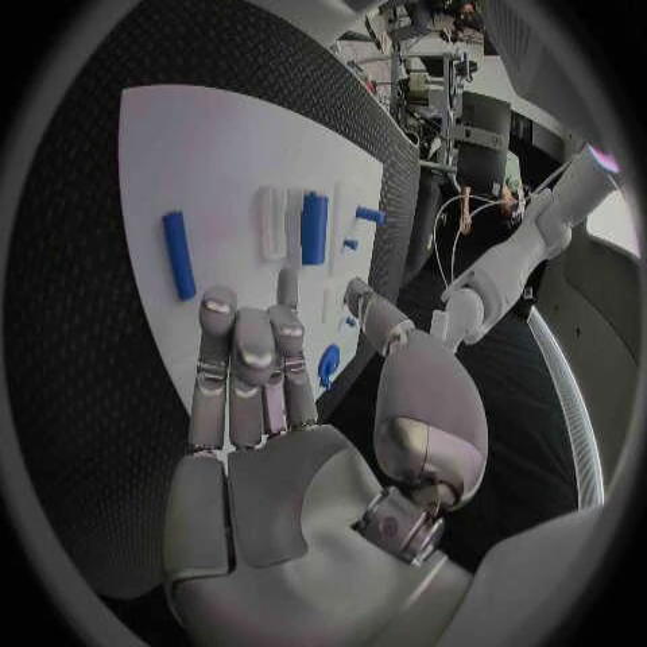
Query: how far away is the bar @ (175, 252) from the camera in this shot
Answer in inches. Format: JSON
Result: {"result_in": 4}
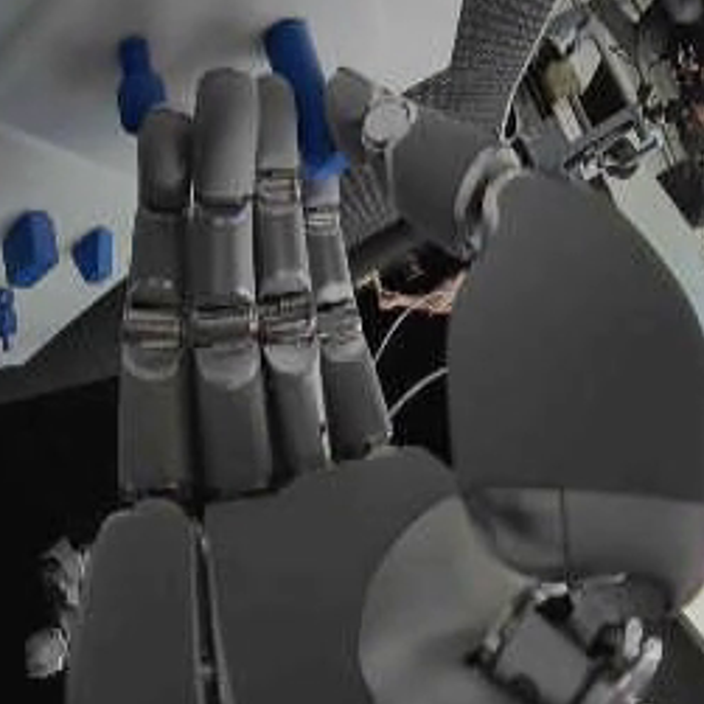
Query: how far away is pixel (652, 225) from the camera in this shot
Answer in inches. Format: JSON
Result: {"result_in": 91}
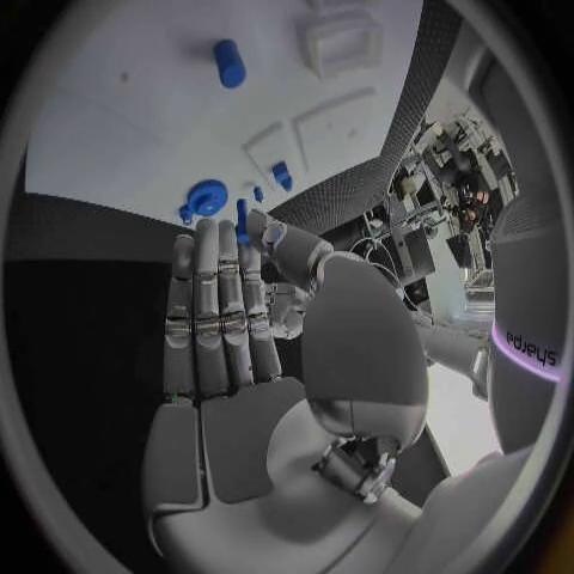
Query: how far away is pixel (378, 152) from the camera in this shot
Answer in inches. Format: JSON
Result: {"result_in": 10}
